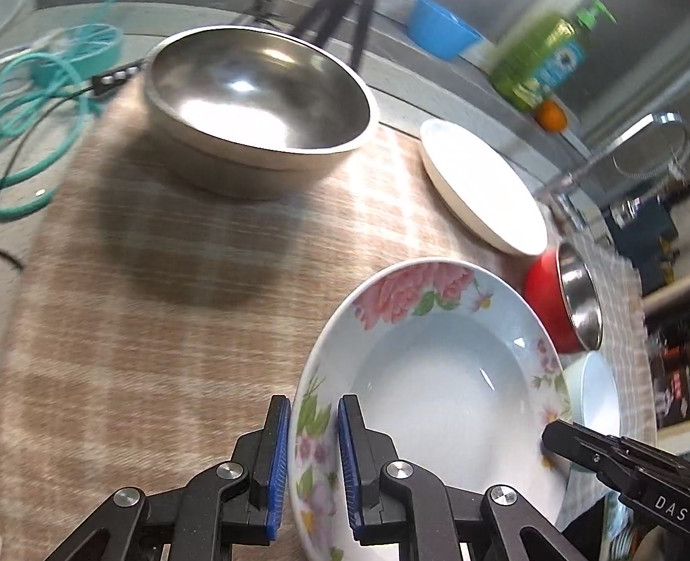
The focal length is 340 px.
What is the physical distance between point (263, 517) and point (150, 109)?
177 mm

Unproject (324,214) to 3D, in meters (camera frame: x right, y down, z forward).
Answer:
(-0.014, -0.047, 0.236)

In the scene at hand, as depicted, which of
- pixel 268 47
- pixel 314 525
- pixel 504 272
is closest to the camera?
pixel 314 525

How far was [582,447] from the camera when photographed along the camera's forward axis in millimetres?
139

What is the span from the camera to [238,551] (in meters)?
0.123

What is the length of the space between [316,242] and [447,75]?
0.396 metres

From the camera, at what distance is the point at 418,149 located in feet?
1.133

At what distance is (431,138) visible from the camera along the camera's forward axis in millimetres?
346

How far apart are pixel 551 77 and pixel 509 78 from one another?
3.06 inches

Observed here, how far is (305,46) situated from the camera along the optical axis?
0.213m

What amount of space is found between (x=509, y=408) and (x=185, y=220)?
0.745 feet

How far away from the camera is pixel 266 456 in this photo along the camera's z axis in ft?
0.262

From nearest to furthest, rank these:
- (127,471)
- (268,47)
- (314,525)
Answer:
1. (314,525)
2. (127,471)
3. (268,47)

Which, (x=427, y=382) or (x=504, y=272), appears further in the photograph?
(x=504, y=272)

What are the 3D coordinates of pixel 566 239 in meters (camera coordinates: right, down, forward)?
(0.361, -0.076, 0.467)

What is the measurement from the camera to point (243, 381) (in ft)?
0.542

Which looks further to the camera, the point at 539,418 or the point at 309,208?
the point at 309,208

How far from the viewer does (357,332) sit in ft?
0.465

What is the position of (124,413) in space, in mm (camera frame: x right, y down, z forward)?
(-106, 62, 129)

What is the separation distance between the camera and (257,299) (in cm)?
18.8

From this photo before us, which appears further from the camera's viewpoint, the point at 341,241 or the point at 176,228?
the point at 341,241

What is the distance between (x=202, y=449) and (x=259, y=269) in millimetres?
107

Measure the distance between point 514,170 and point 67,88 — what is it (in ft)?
2.222
